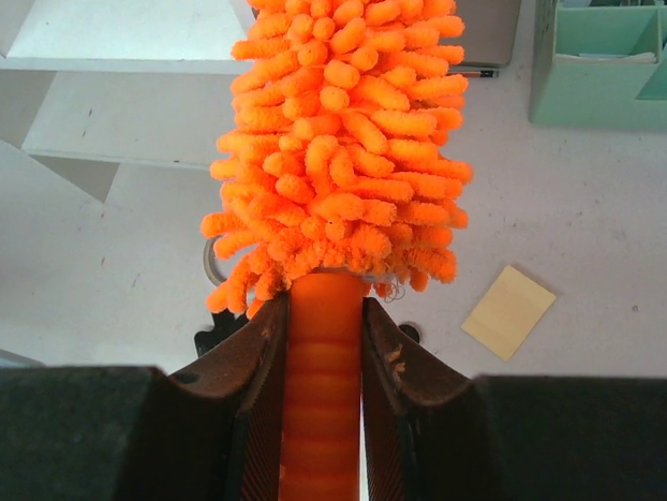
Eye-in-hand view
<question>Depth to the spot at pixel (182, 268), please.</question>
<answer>19.1 inches</answer>
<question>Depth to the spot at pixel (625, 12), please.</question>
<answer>15.0 inches</answer>
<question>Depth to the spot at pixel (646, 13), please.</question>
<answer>14.9 inches</answer>
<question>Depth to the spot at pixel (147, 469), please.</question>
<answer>1.5 inches</answer>
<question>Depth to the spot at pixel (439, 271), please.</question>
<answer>5.7 inches</answer>
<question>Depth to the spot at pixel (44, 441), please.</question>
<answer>1.2 inches</answer>
